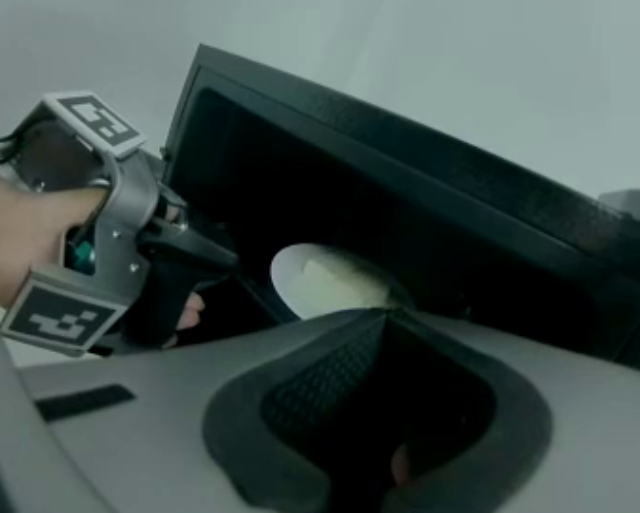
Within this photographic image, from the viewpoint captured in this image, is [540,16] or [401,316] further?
[540,16]

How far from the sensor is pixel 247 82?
0.586 feet

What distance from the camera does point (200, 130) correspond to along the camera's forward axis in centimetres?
24.2

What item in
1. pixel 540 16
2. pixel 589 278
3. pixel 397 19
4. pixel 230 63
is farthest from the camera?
pixel 397 19

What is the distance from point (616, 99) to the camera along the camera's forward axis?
0.282 m

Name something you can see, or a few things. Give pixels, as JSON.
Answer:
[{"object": "plate", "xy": [331, 278]}]

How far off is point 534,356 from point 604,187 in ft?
1.735

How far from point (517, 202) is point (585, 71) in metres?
0.547

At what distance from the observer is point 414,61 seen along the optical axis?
0.502m

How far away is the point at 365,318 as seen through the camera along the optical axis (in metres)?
0.106

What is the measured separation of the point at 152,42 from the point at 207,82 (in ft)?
1.221

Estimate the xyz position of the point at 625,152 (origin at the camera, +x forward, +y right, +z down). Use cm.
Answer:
(29.9, 52.8, -14.6)

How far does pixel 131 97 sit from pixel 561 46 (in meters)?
0.832

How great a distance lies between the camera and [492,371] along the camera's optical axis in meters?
0.067

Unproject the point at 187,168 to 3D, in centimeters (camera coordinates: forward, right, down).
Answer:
(25.9, -12.7, -7.5)

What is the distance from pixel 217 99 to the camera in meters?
0.230

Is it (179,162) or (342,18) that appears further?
(342,18)

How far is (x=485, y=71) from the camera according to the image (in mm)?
420
